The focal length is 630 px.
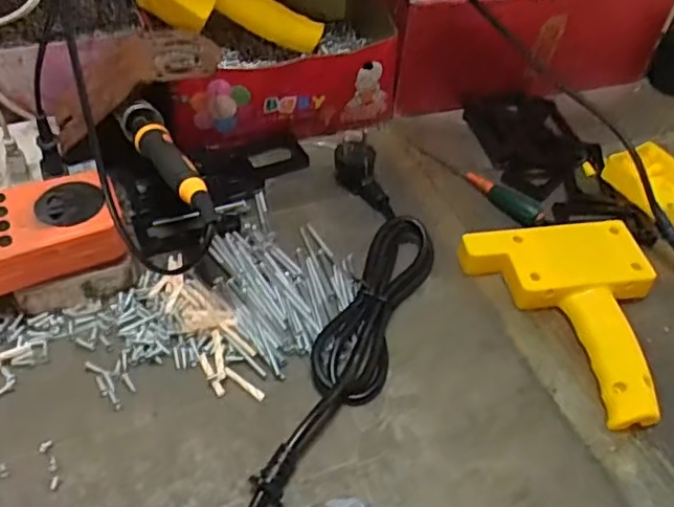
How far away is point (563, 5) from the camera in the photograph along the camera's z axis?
0.560 metres

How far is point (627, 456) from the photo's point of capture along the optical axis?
372 millimetres

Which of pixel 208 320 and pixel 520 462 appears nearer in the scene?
pixel 520 462

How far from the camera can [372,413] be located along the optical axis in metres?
0.383

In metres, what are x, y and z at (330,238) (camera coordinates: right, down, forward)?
(-0.005, -0.012, 0.481)

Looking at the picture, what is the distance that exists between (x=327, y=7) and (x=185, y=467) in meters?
0.466

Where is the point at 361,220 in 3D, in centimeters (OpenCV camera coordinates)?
(1.9, -2.6, 49.5)

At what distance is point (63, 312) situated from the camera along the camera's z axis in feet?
1.372

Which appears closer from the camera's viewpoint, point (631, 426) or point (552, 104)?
point (631, 426)

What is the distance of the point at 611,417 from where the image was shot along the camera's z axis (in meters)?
0.387

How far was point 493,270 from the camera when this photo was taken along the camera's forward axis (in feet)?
1.480

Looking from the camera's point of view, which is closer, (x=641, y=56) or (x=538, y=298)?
(x=538, y=298)

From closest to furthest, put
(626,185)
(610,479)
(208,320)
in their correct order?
(610,479)
(208,320)
(626,185)

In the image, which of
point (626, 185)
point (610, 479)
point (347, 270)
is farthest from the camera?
point (626, 185)

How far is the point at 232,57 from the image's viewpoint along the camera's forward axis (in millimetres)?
603

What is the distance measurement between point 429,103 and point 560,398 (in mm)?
318

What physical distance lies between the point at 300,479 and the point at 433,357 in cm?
11.6

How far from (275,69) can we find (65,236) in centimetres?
22.2

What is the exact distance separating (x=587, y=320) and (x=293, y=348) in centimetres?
19.8

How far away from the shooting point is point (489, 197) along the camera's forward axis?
534 millimetres

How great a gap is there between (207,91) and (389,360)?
0.258 metres

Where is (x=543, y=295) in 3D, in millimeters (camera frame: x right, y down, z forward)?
(143, 29, 433)

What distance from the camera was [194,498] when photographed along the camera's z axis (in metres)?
0.342
